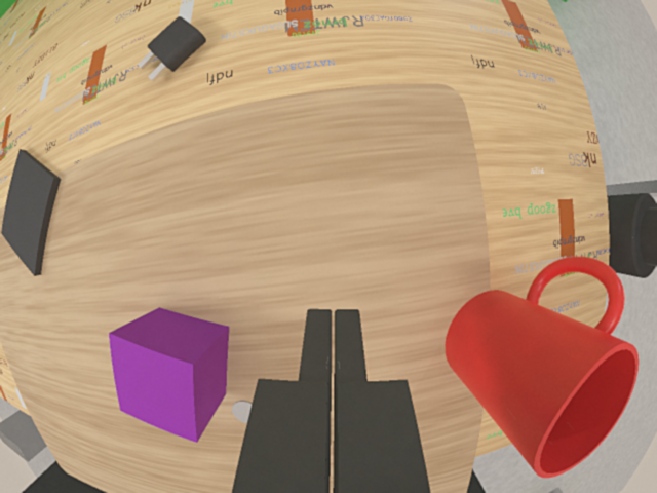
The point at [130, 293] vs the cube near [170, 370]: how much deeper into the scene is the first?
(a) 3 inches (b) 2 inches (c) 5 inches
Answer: (b) 2 inches
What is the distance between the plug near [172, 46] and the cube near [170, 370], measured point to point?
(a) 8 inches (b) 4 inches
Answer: (a) 8 inches
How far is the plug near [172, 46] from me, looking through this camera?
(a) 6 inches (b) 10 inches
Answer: (a) 6 inches
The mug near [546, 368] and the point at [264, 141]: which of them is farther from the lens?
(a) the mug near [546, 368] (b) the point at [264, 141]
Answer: (b) the point at [264, 141]
